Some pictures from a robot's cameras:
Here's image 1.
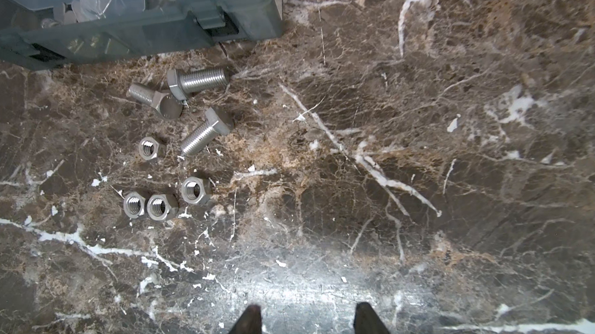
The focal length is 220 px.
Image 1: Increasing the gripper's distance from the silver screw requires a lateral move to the right.
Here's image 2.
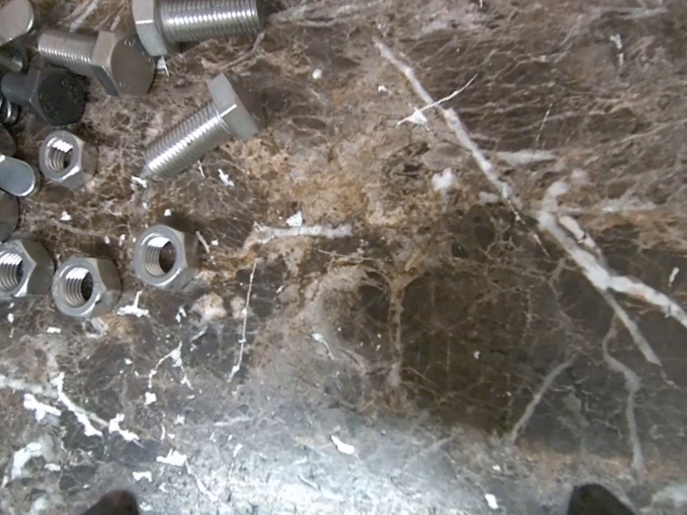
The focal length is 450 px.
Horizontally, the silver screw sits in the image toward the left.
